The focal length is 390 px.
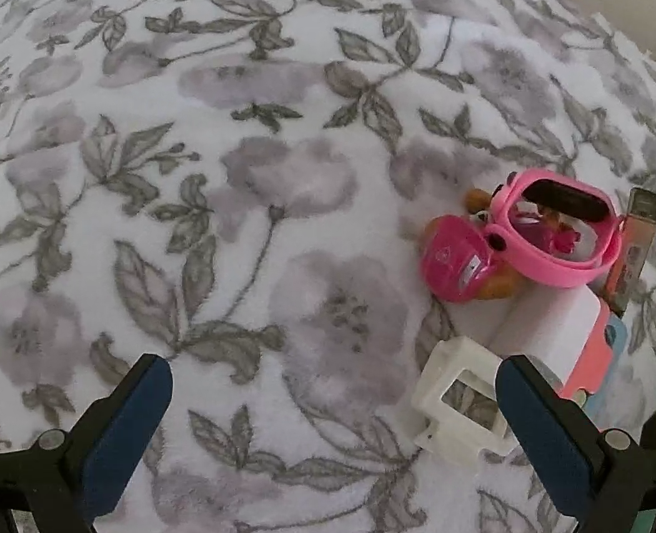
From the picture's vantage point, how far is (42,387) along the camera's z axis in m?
0.15

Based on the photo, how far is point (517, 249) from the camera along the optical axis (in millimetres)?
132

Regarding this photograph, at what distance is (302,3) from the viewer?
0.22 metres

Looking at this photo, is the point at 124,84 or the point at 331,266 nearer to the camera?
the point at 331,266

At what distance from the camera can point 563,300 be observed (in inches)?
5.30

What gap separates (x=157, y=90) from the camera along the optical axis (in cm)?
19.2

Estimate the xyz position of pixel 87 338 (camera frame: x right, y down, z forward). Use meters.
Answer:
(-0.117, 0.037, 0.159)

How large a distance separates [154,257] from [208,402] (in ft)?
0.24

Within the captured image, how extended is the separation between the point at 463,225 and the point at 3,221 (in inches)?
9.94

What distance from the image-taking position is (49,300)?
0.16m

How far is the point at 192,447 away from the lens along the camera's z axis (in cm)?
15.1

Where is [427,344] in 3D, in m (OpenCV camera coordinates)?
(0.045, 0.036, 0.168)

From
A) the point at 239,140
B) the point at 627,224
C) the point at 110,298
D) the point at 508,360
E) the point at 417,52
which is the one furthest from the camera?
the point at 417,52

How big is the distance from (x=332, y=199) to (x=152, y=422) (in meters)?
0.13

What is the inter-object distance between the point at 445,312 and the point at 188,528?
16.0 centimetres

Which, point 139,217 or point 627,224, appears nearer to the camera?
point 627,224

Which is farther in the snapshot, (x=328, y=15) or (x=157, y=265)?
(x=328, y=15)

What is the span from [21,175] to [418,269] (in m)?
0.24

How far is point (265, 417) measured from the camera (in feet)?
0.52

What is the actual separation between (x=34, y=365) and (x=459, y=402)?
214mm

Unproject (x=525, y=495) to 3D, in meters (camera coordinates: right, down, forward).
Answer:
(0.099, 0.117, 0.151)

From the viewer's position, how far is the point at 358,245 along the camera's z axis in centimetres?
17.8

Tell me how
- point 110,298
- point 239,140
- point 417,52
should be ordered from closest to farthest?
point 110,298, point 239,140, point 417,52
